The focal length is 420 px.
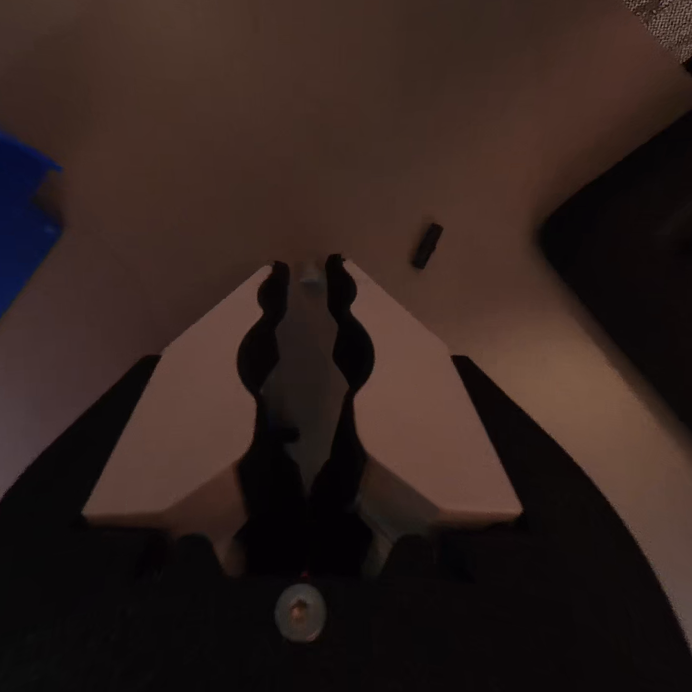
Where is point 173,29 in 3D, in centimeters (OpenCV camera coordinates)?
(-6.9, -12.5, 15.2)

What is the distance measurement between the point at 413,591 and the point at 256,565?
110mm

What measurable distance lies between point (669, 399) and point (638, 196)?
6.6 centimetres

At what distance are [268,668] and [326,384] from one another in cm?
10.6

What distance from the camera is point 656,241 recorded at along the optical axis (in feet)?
0.449

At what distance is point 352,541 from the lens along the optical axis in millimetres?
149

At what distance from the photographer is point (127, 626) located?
0.048 m

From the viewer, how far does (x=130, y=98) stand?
0.151 meters

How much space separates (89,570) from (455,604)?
4.7cm

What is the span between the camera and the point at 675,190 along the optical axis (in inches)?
5.38

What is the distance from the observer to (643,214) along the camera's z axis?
0.449ft

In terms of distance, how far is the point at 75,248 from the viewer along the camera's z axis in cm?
15.0

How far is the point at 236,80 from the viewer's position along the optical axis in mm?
153

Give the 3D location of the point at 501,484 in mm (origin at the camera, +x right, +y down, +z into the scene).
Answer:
(24, 22, 73)

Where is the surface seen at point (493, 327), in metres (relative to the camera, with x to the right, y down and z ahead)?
(0.049, -0.007, 0.153)

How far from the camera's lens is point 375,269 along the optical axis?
0.153 meters
